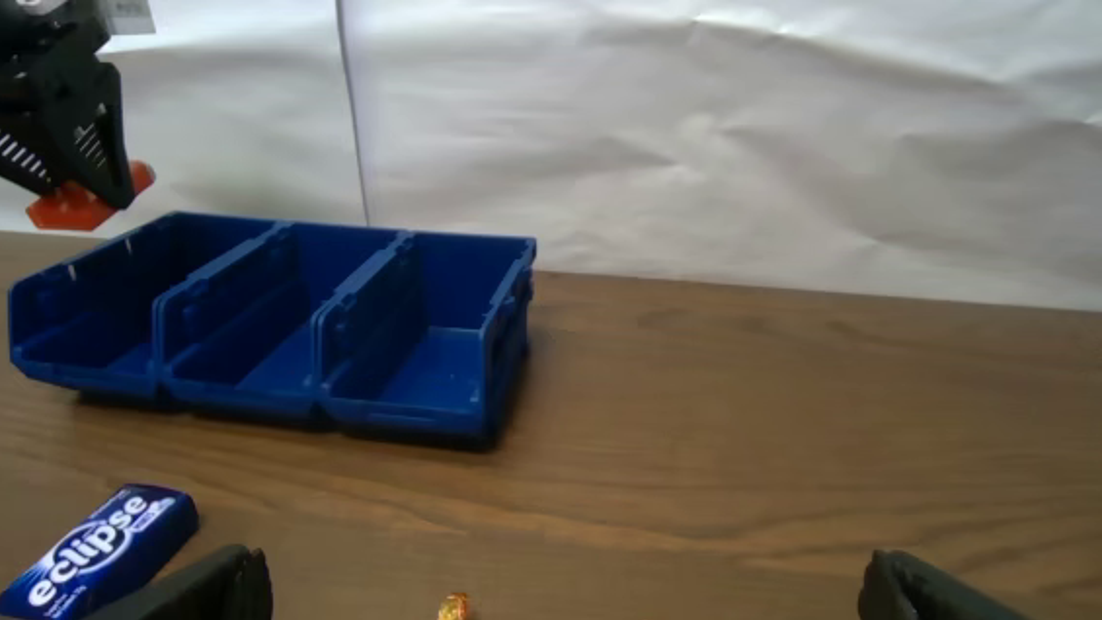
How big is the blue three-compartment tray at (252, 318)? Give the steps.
Real size ≈ 31.3 cm
Opposite edges: (9, 302), (525, 340)
Size in pixels = √((525 - 9)² + (340 - 302)²) = 517 px
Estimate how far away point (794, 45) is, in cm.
49.9
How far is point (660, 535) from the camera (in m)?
0.332
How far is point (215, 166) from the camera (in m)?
0.608
